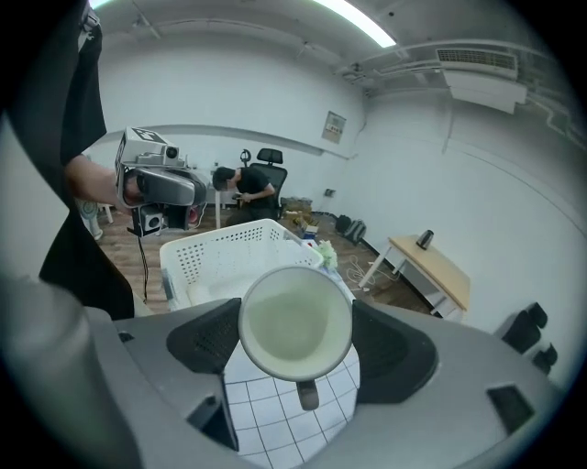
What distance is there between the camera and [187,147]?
1.747 m

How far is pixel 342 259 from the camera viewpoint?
2.063 m

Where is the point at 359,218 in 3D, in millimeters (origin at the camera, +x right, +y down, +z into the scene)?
(1356, -334, 2744)

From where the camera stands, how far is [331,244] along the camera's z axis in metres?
2.379

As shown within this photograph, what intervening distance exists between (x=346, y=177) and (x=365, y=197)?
73.8 cm

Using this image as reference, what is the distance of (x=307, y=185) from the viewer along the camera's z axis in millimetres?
2910

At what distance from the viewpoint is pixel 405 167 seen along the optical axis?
179.8 cm

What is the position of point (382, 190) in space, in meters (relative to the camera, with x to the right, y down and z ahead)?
(1.611, -0.799, 2.248)

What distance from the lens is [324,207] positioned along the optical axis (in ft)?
11.098

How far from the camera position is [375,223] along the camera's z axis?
7.944 ft

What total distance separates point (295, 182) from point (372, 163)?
5.274 ft

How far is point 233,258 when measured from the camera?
455 millimetres

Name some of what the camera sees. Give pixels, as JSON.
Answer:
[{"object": "cup", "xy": [296, 323]}]

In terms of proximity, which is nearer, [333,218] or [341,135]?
[341,135]

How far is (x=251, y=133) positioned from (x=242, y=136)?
163 mm

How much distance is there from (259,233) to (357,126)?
11.004ft

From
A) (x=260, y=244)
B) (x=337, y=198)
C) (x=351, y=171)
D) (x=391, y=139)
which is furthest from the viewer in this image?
(x=337, y=198)

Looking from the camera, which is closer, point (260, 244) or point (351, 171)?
point (260, 244)
